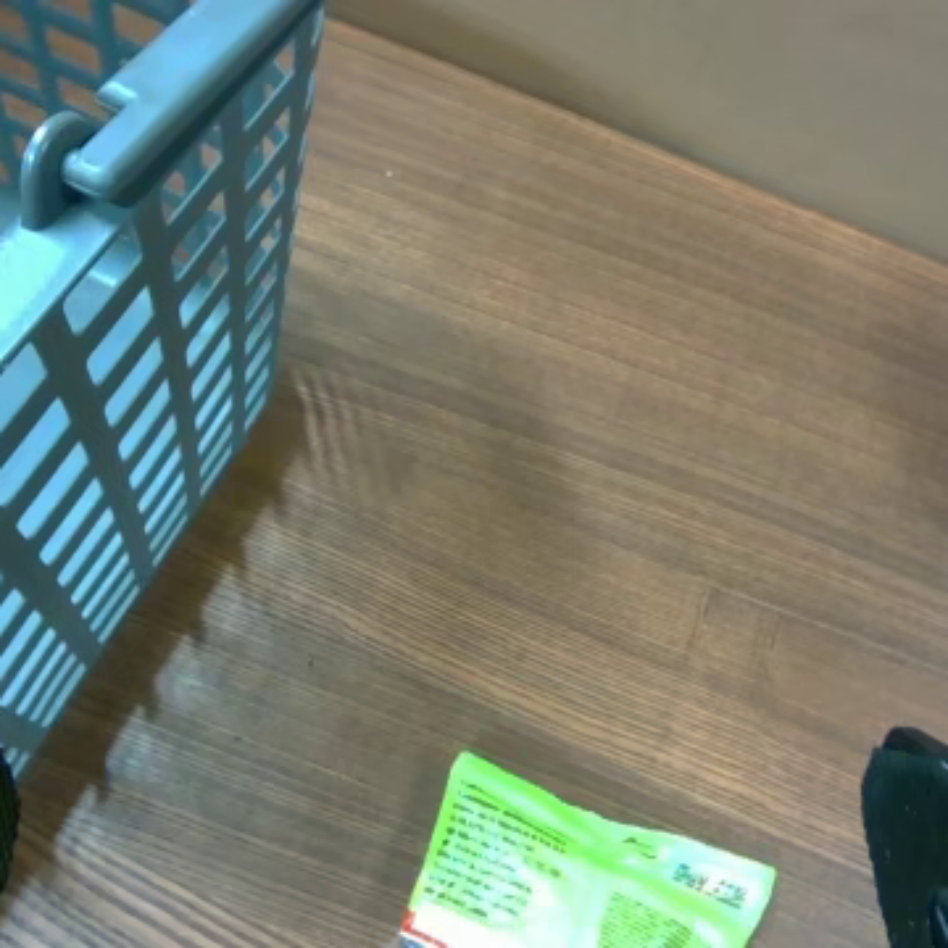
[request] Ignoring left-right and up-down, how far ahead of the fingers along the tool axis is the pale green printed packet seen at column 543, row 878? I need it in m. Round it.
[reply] ~0.17 metres.
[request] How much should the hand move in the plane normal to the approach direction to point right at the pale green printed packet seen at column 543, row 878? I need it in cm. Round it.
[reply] Right by 4 centimetres, down by 22 centimetres.
